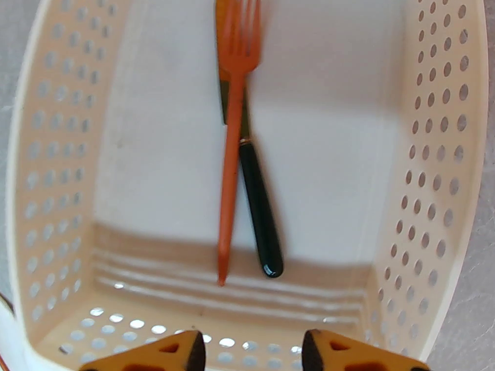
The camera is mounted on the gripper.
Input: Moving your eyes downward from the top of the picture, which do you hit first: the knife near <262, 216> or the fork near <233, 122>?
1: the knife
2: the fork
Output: 2
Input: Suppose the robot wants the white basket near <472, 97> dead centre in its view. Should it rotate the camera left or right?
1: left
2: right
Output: 2
